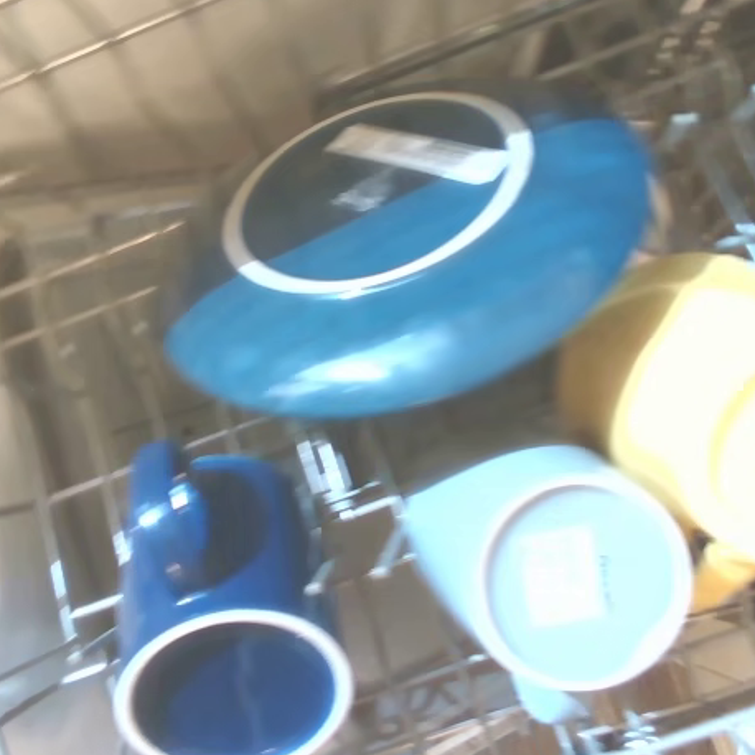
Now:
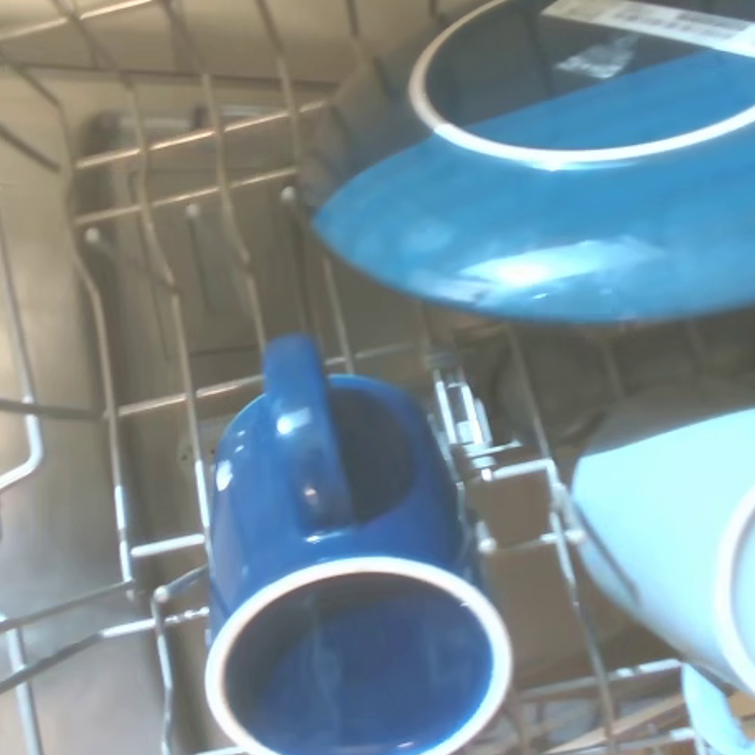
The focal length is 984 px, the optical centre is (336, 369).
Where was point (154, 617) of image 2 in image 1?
[102, 662]
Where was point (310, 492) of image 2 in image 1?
[174, 567]
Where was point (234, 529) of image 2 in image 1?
[132, 596]
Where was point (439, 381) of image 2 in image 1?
[303, 442]
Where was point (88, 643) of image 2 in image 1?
[49, 691]
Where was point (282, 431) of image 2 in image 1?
[145, 523]
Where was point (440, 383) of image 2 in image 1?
[305, 443]
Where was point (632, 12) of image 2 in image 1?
[392, 144]
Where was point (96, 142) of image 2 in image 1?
[6, 266]
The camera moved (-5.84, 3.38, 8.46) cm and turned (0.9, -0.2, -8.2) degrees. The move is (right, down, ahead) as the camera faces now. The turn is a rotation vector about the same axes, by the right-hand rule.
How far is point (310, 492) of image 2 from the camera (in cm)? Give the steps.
Match in image 1: (174, 567)
Lens distortion: small
With the camera's turn undone = (174, 567) rotated by (-0.9, 0.2, 8.2) degrees = (149, 558)
Parallax in x = 149 - 310 = -161 px
Pixels from centre = 149 - 336 = -187 px
Depth = (focal length · move right - pixels from centre · move ahead) / parallax = (984 · (-5.84) - (-187) · 8.46) / (-161) = (-5746.56 - (-1582.02)) / (-161) = -4164.54 / (-161) = 25.9 cm
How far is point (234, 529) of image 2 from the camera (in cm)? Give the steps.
Match in image 1: (132, 596)
Lens distortion: small
With the camera's turn undone = (132, 596) rotated by (-0.9, 0.2, 8.2) degrees = (103, 581)
Parallax in x = 103 - 234 = -131 px
Pixels from centre = 103 - 336 = -233 px
Depth = (focal length · move right - pixels from centre · move ahead) / parallax = (984 · (-5.84) - (-233) · 8.46) / (-131) = (-5746.56 - (-1971.18)) / (-131) = -3775.38 / (-131) = 28.8 cm
